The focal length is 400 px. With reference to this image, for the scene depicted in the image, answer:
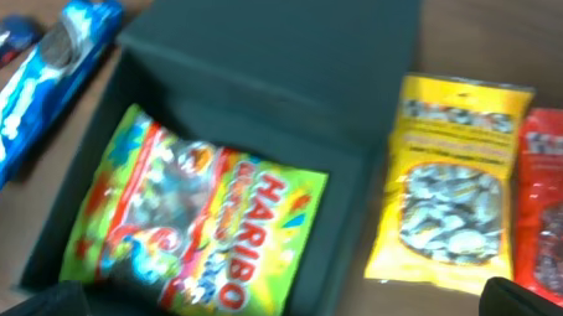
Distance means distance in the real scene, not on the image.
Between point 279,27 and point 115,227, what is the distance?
197 millimetres

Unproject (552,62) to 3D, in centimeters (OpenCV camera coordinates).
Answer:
(24.1, -8.5, 35.9)

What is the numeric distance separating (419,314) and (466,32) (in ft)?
0.817

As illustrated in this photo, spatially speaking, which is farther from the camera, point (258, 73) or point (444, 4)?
point (444, 4)

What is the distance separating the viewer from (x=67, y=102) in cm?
34.5

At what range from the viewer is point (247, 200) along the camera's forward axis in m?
0.317

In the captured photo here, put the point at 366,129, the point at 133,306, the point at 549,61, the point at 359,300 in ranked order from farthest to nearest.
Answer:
the point at 549,61, the point at 359,300, the point at 133,306, the point at 366,129

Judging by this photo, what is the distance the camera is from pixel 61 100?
336 mm

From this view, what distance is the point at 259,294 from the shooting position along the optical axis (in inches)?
12.02

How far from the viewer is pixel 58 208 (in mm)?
266

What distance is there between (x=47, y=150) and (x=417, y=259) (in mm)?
324

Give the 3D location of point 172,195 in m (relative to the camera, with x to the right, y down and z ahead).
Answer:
(-0.085, 0.029, 0.313)

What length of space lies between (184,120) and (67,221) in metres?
0.123

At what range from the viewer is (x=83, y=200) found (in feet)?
0.959

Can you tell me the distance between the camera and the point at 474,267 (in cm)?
30.3

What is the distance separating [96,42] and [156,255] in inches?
7.29

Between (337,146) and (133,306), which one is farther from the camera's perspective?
(337,146)

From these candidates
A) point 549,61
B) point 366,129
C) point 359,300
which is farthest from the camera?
point 549,61

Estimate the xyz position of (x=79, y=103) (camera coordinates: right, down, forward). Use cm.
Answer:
(-18.1, -4.9, 35.8)

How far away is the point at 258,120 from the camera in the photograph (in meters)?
0.344

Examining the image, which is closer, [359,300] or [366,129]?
[366,129]

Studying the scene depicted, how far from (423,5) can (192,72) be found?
0.224 m

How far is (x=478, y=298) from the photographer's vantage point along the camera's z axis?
32.1cm
